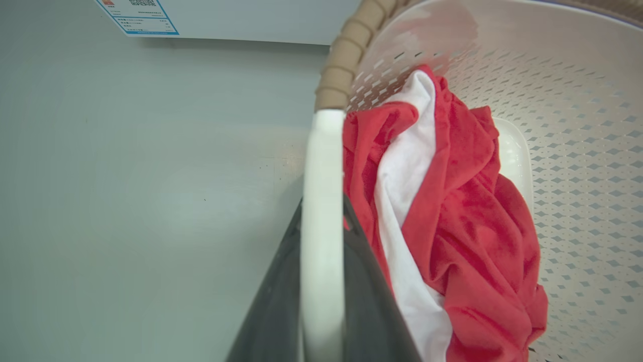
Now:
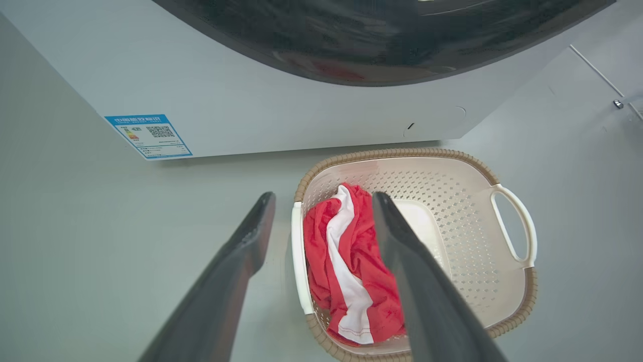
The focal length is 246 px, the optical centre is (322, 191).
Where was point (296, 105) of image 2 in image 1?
out of view
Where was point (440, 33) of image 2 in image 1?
out of view
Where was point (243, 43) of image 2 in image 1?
out of view
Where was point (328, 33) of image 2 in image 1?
out of view
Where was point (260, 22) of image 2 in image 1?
out of view
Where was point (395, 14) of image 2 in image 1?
out of view
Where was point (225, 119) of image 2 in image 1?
out of view
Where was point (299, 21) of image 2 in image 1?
out of view
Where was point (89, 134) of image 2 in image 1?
out of view
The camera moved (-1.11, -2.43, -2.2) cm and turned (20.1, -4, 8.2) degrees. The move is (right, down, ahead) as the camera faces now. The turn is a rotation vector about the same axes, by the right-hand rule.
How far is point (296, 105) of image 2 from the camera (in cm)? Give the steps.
Same point in image 1: out of view, so can't triangulate
Depth ≈ 31.9 cm
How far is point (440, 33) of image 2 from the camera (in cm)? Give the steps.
Same point in image 1: out of view, so can't triangulate
Depth ≈ 22.0 cm
